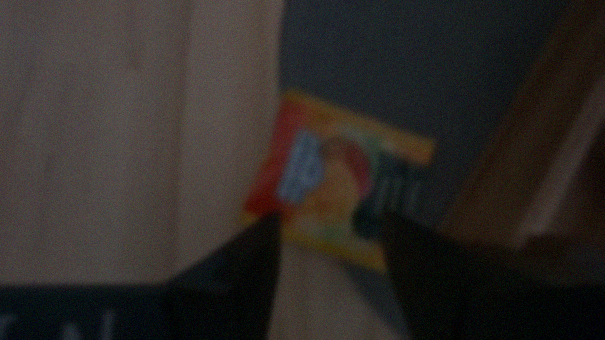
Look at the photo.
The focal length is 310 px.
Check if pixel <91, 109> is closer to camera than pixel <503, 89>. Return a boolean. true
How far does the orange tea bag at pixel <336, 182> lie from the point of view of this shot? 13.7 cm
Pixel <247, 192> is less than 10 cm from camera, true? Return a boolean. false
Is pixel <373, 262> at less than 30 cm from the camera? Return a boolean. true
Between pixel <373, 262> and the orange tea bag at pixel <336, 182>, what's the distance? 4.0 cm
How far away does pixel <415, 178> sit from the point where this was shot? 14.7 cm
